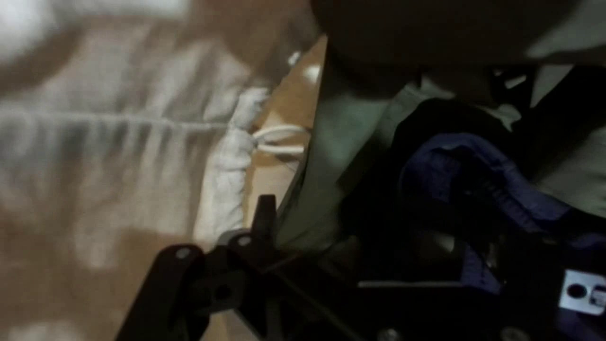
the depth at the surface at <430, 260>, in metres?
0.222 metres from the camera.
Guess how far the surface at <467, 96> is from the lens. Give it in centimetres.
The camera is 20.8 centimetres from the surface at <467, 96>.
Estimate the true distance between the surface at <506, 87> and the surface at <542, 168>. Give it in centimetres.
It comes to 5.3 centimetres.
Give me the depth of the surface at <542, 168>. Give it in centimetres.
I'd estimate 18.0 centimetres.
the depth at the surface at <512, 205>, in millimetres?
About 191 millimetres.
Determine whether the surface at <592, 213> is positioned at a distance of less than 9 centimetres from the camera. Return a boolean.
false
